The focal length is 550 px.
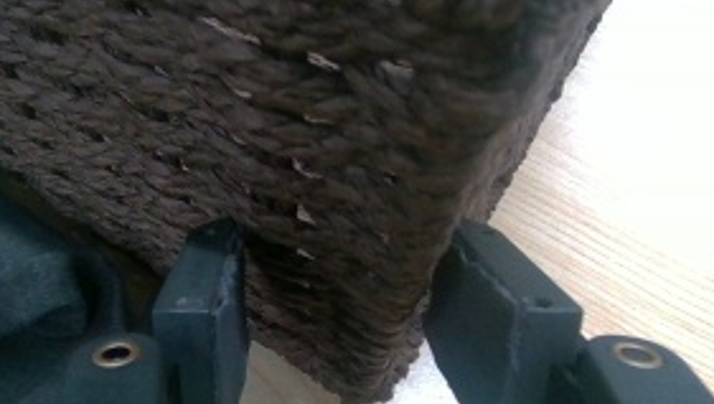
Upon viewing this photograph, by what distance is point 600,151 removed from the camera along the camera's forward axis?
0.202 meters

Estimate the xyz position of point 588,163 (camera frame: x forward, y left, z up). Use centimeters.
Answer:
(19.9, -7.8, 1.3)

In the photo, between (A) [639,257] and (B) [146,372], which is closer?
(B) [146,372]

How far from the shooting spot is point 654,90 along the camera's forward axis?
220 millimetres

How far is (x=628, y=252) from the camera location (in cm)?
18.0

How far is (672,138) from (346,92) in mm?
183

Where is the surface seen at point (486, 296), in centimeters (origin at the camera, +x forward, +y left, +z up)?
(7.8, -1.8, -1.3)

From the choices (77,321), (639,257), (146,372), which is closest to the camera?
(146,372)

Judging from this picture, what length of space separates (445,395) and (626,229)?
0.082m

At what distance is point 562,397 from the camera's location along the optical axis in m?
0.073

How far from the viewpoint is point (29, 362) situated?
13.7cm

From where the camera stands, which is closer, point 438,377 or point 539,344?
point 539,344

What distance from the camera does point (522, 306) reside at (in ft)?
0.236

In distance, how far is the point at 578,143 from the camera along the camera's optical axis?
0.667 feet

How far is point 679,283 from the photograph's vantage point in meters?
0.175

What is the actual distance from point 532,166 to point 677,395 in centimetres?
13.7

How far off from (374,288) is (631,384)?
0.034 metres

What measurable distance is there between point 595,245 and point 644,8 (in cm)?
12.3

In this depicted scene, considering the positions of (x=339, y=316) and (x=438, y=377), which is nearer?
(x=339, y=316)

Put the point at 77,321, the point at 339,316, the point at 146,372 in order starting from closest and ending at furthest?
the point at 146,372 → the point at 339,316 → the point at 77,321

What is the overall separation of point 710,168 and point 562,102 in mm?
52

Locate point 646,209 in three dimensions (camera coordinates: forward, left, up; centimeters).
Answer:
(19.0, -9.2, -0.3)

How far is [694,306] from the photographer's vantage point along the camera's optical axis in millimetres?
171
